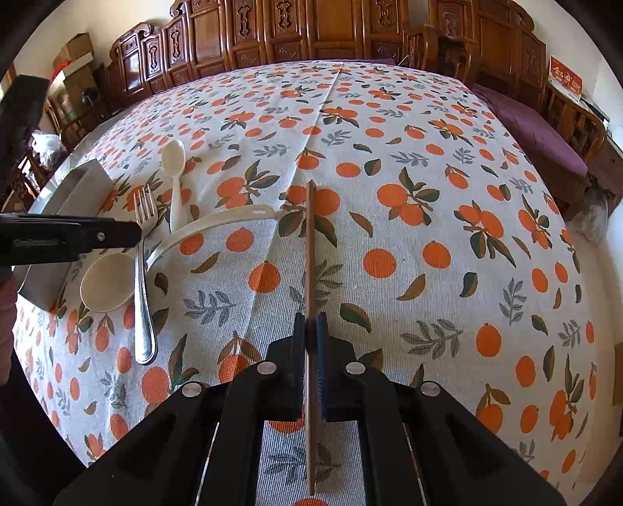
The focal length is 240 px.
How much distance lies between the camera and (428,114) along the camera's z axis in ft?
0.833

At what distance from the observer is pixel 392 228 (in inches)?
6.25

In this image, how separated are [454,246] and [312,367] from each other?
12.5cm

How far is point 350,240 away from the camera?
0.157 m

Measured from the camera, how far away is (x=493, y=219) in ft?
0.512

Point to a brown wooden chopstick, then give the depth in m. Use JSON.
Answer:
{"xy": [310, 249], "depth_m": 0.152}

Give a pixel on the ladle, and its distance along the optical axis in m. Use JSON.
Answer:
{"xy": [107, 282], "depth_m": 0.145}

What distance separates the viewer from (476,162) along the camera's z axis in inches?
7.70

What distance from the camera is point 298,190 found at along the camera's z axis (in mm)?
186

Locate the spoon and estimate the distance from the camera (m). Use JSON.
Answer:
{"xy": [175, 183], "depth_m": 0.209}

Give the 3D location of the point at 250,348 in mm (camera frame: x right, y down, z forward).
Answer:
(-34, 48, 126)

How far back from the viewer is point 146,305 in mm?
138

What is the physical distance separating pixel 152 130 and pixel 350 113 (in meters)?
0.361

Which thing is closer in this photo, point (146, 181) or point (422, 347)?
point (422, 347)

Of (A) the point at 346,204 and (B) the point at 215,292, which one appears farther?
(A) the point at 346,204

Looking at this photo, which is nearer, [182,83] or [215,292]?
[215,292]

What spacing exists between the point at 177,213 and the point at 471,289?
0.232 metres

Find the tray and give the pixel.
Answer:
[74,187]

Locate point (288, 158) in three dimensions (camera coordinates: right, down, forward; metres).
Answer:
(-0.020, -0.098, 0.211)

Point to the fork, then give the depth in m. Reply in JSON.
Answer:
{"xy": [140, 281], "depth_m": 0.144}

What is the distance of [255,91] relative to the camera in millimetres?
343

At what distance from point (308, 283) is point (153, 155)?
1.013 feet
